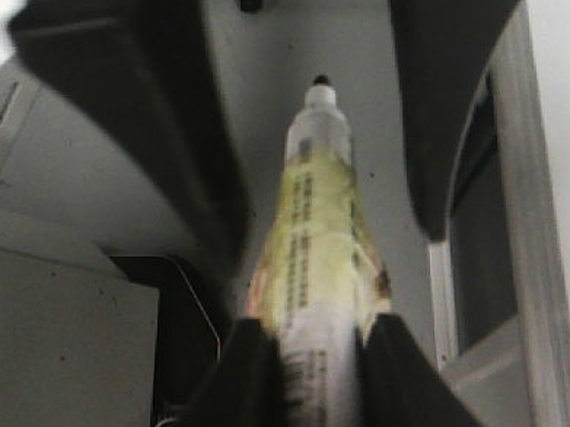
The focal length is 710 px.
<question>2000 millimetres: is point [373, 77] farther than that from the camera? Write 1 for yes and 0 for no.</question>
<answer>0</answer>
<question>How far does point [69, 388] lie from the point of view of this shot? A rough figure will do. Write numbers in words.</question>
<answer>seven hundred seventeen millimetres</answer>
<question>Please give distance of point [261, 88] from point [414, 194]. A rough figure will do. Write numbers in words.</question>
<answer>one thousand one hundred twenty-three millimetres</answer>
<question>nearer the camera? point [414, 194] or point [175, 300]</question>
<answer>point [414, 194]</answer>
<question>How far does the camera sit from point [261, 88]? A rough figure will do. Write numbers in words.</question>
<answer>one thousand two hundred fifty-four millimetres</answer>
<question>Could you estimate how far point [325, 260] is from the camera? A rough figure will do. Write numbers in words.</question>
<answer>one hundred twenty-three millimetres</answer>
<question>How far does the camera sit from point [18, 295]? A rough figure will do. Write numbers in words.</question>
<answer>six hundred sixty-six millimetres</answer>
